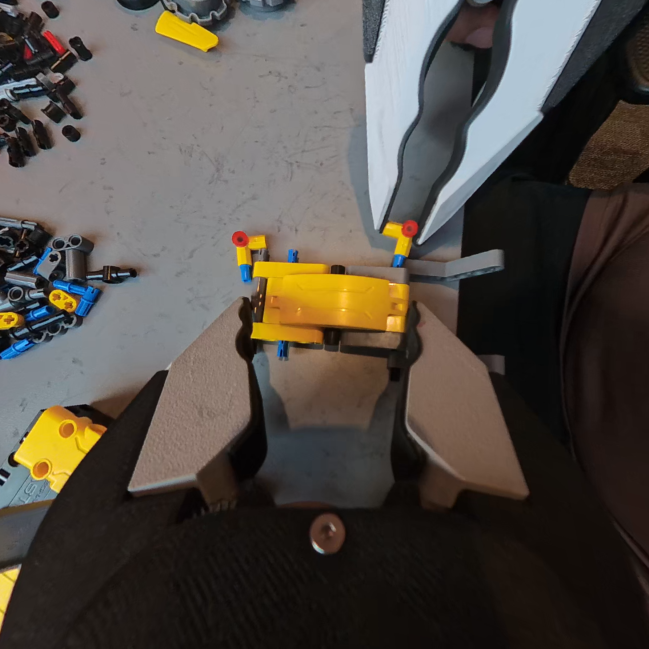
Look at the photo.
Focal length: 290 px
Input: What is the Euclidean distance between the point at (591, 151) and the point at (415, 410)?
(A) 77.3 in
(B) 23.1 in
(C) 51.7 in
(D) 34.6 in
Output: (C) 51.7 in
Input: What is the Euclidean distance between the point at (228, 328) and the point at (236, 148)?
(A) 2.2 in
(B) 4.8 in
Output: (B) 4.8 in
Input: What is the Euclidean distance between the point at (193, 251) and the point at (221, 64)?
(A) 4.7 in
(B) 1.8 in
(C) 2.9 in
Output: (A) 4.7 in
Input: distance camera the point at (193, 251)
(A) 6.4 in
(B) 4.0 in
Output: (A) 6.4 in
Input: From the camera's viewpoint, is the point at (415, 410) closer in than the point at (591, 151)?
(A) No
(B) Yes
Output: (B) Yes
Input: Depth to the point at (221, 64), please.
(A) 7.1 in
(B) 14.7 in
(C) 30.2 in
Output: (A) 7.1 in
